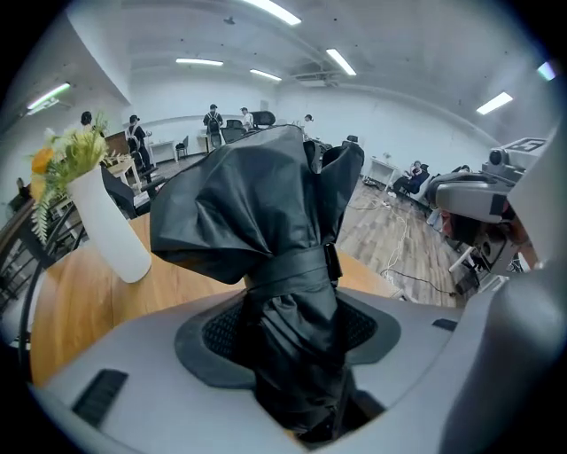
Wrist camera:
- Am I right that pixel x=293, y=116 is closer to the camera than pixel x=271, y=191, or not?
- nope
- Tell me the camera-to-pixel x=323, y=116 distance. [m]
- It's 3.82 m away.
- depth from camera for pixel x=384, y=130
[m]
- The camera is 2.87 m from pixel x=384, y=130.
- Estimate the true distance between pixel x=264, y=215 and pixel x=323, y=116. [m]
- Roughly 5.48 m in a straight line.
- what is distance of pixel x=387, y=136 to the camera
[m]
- Roughly 2.87 m from the viewpoint.
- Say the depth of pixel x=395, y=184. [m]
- Roughly 3.01 m from the viewpoint.
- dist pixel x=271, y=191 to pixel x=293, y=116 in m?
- It's about 6.19 m.
